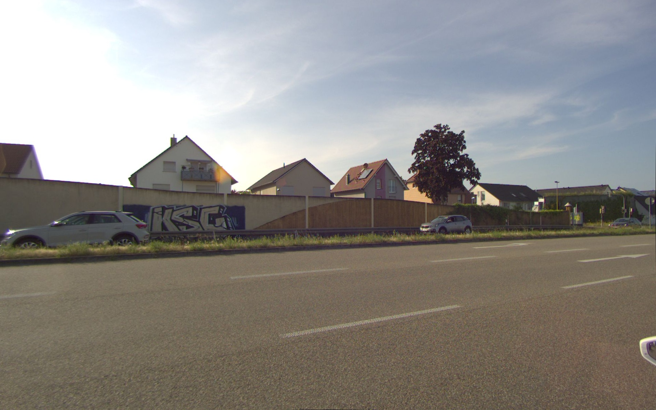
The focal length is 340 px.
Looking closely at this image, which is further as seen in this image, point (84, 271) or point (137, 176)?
point (137, 176)

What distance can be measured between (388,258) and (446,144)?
33.4 metres

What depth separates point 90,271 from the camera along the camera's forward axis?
7667mm

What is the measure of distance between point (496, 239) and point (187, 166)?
3631 centimetres

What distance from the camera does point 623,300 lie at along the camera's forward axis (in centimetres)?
566

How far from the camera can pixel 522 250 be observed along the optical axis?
40.3ft

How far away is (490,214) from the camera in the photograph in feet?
116

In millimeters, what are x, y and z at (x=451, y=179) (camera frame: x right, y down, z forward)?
(13391, -2945, 37170)

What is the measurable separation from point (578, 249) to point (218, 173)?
38906mm

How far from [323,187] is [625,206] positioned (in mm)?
63789

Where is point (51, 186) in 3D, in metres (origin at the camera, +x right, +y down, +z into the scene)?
(-15.21, -1.11, 18.36)

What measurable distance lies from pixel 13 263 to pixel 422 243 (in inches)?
525

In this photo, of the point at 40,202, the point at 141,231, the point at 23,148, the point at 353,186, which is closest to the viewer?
the point at 141,231

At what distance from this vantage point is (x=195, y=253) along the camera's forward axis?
10.7 meters

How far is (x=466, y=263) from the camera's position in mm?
9180

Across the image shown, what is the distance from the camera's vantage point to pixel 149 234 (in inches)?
486

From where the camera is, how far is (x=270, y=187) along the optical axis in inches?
1892

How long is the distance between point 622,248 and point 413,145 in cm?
2861

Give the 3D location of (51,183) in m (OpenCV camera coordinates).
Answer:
(-15.21, -1.26, 18.34)

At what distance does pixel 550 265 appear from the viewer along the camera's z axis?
29.5 feet

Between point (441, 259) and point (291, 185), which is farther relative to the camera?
point (291, 185)

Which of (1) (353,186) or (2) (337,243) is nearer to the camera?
(2) (337,243)

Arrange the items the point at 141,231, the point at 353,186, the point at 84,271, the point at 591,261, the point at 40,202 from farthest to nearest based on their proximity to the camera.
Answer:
the point at 353,186
the point at 40,202
the point at 141,231
the point at 591,261
the point at 84,271
